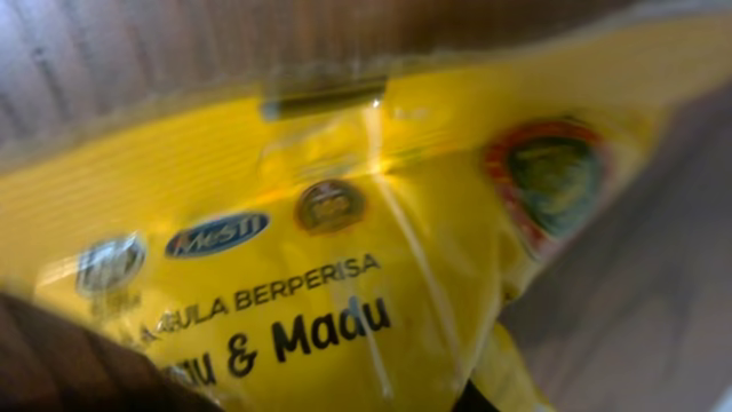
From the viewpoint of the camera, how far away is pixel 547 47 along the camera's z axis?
0.091 m

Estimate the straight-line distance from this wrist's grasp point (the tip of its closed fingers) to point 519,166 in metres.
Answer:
0.062

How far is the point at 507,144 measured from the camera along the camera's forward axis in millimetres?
103

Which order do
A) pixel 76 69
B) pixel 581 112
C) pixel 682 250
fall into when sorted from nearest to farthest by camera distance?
pixel 76 69 → pixel 581 112 → pixel 682 250

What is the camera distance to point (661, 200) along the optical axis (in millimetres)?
131

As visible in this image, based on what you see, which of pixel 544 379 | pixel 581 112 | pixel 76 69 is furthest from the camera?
pixel 544 379

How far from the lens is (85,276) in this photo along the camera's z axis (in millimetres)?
94

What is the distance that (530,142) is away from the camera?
104 mm

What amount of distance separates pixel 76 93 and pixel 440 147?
0.084 m

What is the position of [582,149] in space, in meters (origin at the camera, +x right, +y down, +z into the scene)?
(0.061, -0.016, 0.105)

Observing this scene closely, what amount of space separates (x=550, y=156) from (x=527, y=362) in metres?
0.111

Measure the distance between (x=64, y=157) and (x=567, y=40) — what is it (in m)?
0.122

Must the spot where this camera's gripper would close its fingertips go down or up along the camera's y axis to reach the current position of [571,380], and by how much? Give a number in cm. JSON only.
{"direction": "down", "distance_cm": 5.6}

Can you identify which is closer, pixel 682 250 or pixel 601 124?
pixel 601 124

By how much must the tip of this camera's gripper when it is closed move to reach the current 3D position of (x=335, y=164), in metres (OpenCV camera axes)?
(-0.008, -0.045, 0.000)

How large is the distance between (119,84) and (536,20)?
95 mm

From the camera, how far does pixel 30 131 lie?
0.258ft

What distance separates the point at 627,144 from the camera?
0.108 meters

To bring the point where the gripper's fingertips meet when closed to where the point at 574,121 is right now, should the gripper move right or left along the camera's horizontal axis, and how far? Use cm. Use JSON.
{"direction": "right", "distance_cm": 5.9}

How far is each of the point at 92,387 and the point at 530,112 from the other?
161 mm

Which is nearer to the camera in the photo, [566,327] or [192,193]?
[192,193]

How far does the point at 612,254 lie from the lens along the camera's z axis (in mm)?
142

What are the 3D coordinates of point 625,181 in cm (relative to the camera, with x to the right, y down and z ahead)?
(8.3, -0.8, 11.9)

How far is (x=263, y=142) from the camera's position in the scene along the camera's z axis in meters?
0.090

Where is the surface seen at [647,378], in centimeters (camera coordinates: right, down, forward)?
(15.7, 9.7, 20.7)

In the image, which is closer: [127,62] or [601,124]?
[127,62]
